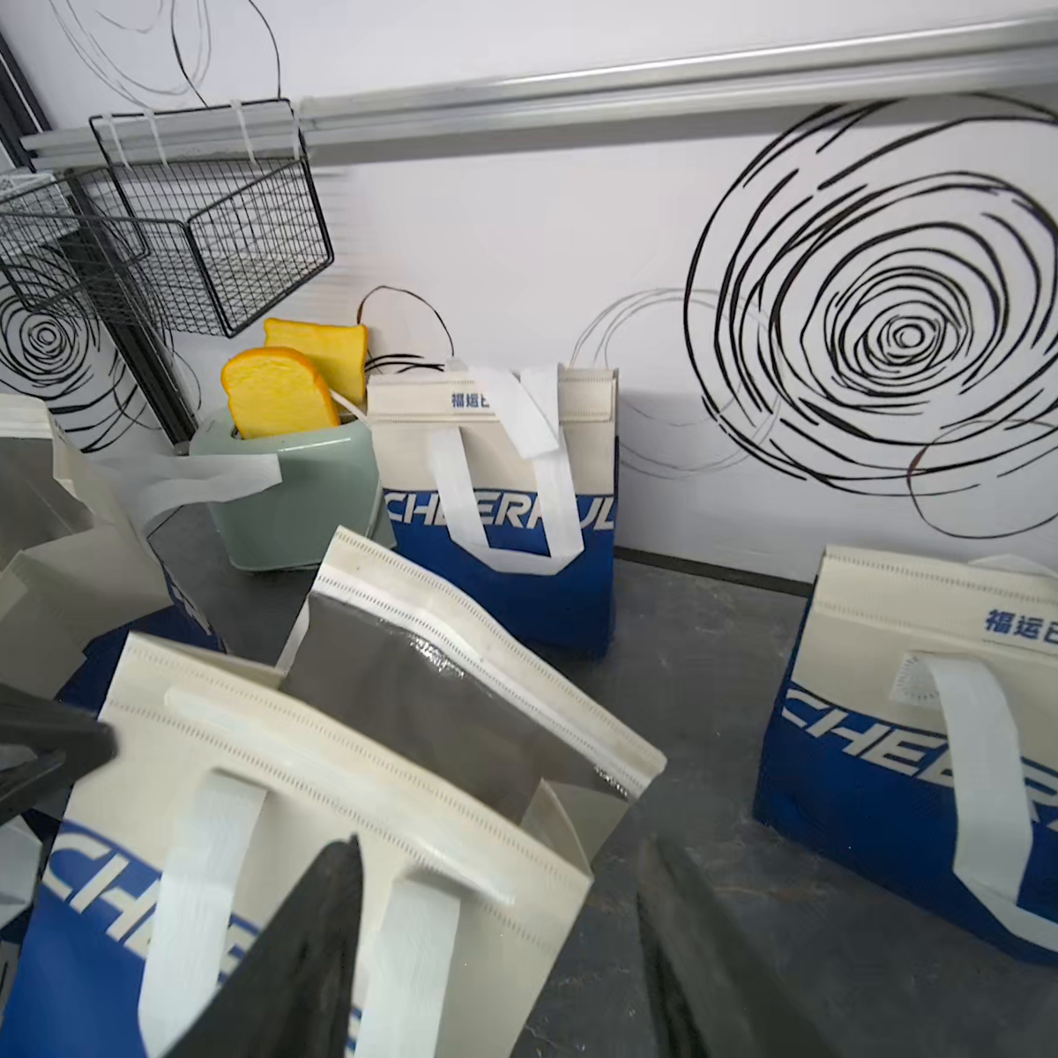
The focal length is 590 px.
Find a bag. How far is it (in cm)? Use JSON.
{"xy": [495, 450], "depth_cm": 44.5}
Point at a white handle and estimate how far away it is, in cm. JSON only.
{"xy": [525, 402], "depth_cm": 39.5}
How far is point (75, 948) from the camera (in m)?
0.24
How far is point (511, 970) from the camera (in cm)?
21.3
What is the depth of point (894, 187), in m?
0.41
